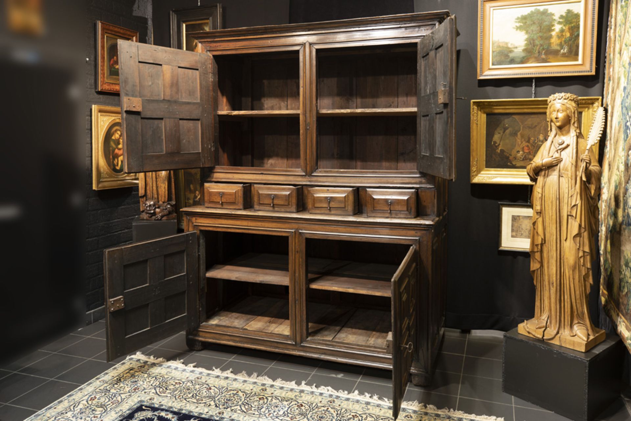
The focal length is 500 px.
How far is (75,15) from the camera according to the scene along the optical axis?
408 cm

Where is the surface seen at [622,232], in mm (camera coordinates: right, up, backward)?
(1766, -125, -2900)

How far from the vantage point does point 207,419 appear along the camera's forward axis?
9.43ft

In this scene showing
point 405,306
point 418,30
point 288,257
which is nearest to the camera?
point 405,306

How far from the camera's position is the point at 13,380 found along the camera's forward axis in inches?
131

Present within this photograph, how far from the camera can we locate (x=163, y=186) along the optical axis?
450 centimetres

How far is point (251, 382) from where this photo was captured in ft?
10.8

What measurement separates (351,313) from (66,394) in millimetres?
2051

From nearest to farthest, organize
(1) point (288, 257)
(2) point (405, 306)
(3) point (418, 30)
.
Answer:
(2) point (405, 306), (3) point (418, 30), (1) point (288, 257)

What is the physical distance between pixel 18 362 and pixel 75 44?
249cm

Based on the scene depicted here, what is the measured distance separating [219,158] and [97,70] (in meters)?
1.42

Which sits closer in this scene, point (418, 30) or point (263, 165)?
point (418, 30)

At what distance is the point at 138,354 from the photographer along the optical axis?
12.2 feet

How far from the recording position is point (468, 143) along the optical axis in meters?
3.93

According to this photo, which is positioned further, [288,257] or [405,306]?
[288,257]

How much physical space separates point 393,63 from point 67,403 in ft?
10.5

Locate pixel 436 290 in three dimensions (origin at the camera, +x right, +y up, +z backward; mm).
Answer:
(809, -531, -3367)

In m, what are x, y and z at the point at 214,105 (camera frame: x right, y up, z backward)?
(-0.75, 0.78, -3.71)

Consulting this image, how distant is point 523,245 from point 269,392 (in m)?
2.17

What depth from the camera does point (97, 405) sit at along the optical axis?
302 cm

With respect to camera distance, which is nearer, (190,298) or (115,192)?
(190,298)

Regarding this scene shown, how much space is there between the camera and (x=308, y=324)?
3.53 metres

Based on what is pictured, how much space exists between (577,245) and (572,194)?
0.29 metres
